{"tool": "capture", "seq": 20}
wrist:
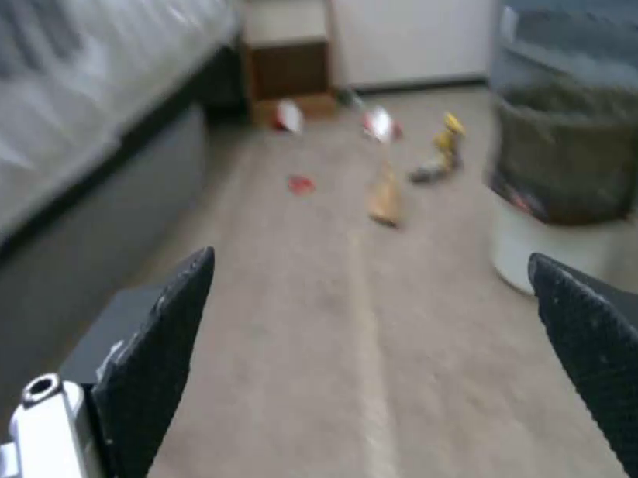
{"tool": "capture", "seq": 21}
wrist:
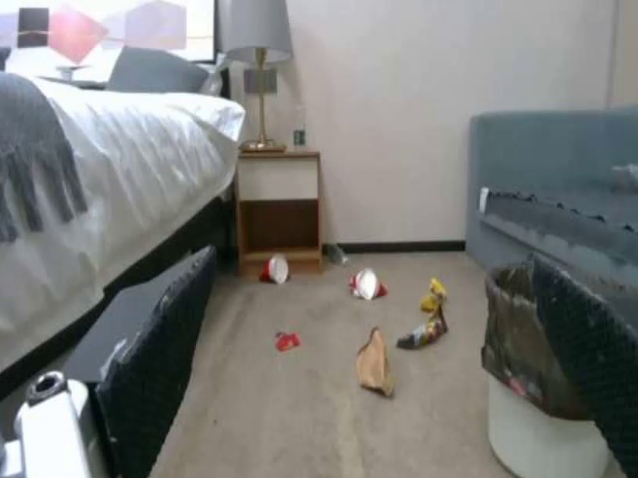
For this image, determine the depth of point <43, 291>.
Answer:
~53.4 centimetres.
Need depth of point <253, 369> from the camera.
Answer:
~99.2 centimetres.
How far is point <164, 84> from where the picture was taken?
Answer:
~152.9 centimetres.
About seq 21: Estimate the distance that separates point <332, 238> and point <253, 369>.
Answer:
~108.1 centimetres.
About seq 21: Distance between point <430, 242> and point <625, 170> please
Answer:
~86.2 centimetres.
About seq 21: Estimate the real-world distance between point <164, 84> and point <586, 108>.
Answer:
~203.8 centimetres.
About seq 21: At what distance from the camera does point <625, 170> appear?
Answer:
~140.9 centimetres.
